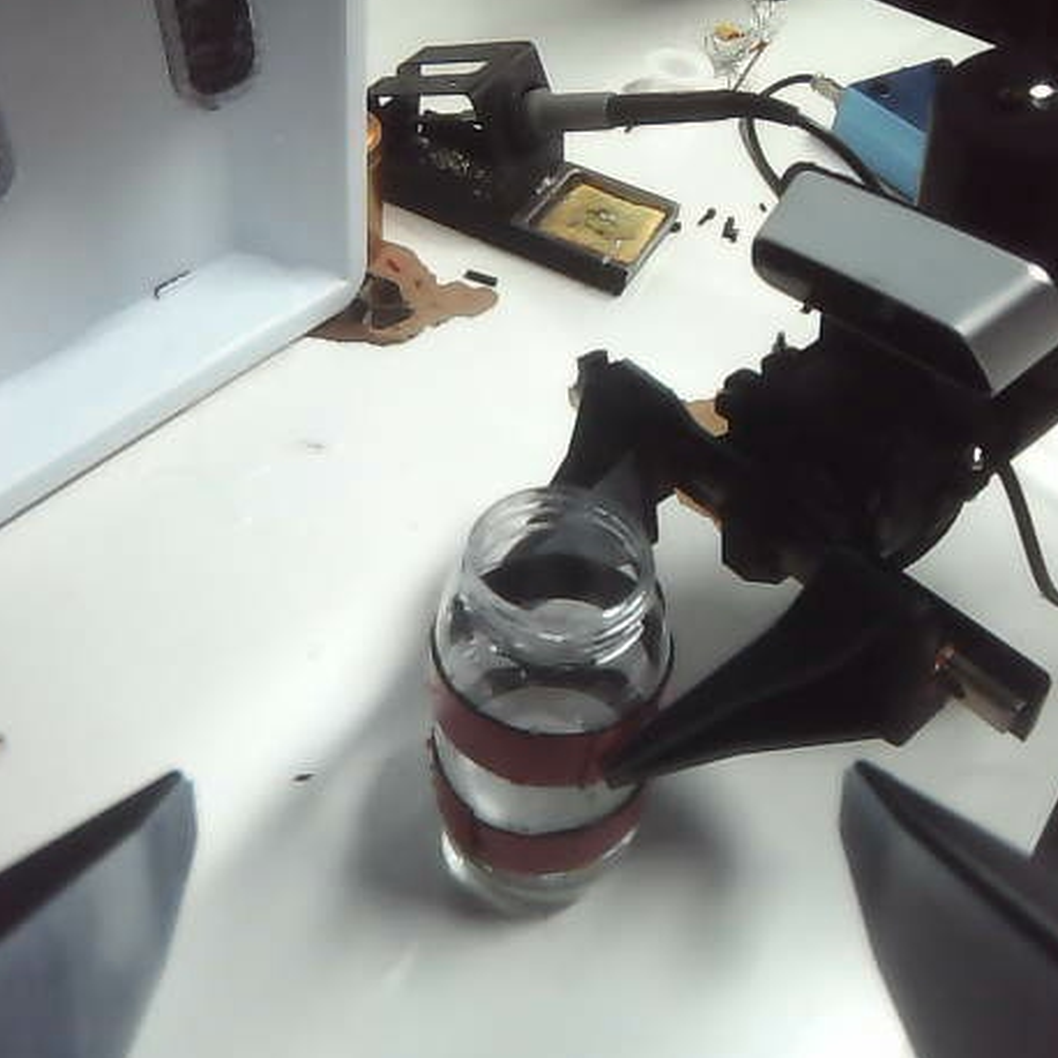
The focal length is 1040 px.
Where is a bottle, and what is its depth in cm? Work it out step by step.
Location: (550, 645)
Edges: (434, 697), (655, 702)
Span in the image = sqrt((655 - 434)^2 + (702 - 697)^2) = 221 px
Physical span ≈ 5.3 cm
Depth = focal length * physical span / span in the image = 1040 * 5.3 / 221 = 24.9 cm
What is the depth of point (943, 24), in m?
0.754
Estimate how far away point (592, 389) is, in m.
0.307
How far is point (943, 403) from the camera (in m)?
0.268
